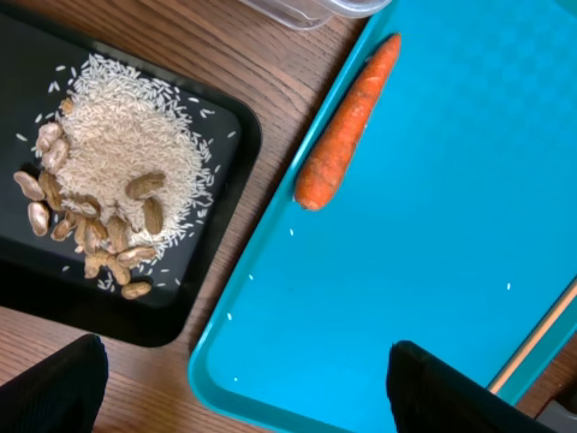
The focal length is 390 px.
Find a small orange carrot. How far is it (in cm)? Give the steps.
Location: (323, 170)
Edges: (305, 208), (382, 44)
Apparent span = √((382 - 305)² + (208 - 44)²) = 181 px
Physical span ≈ 12.1 cm
Depth = focal length · physical span / apparent span = 390 · 12.1 / 181 = 26.1 cm
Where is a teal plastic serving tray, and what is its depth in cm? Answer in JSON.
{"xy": [481, 203], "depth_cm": 30.9}
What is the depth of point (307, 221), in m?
0.302
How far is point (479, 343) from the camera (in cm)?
35.4
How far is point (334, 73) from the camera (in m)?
0.270
